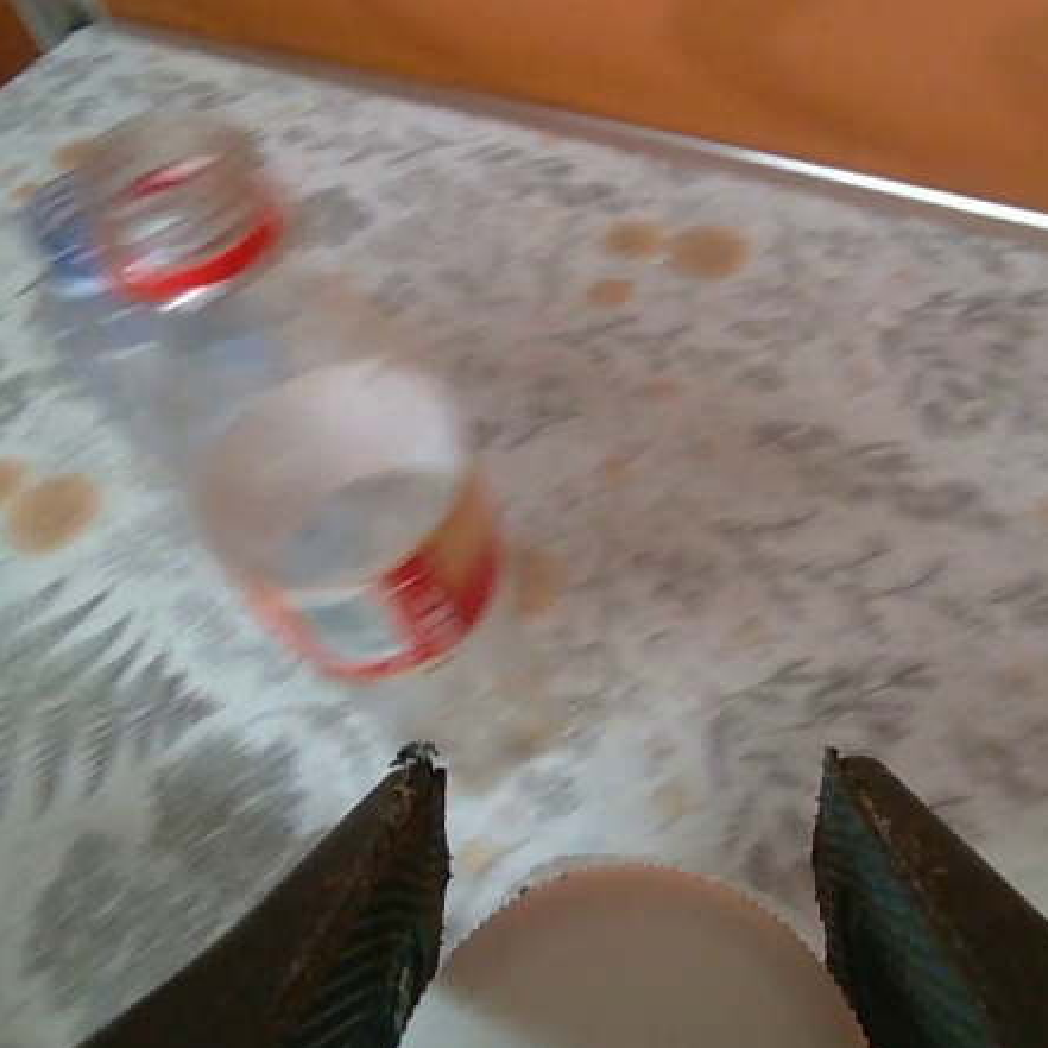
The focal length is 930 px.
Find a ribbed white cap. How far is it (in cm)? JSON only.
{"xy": [630, 980], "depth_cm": 7.9}
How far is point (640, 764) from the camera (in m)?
0.33
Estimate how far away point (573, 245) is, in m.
0.48
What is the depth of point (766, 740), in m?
0.33
